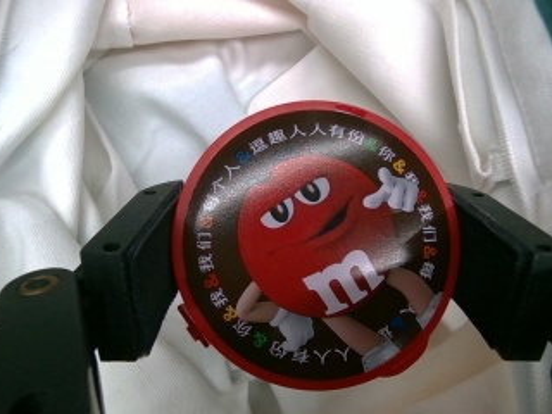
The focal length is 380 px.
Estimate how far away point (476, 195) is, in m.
0.093
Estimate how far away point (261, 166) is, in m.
0.073
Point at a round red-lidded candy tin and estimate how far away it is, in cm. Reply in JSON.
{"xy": [316, 249], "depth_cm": 7.1}
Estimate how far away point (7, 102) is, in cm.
14.6
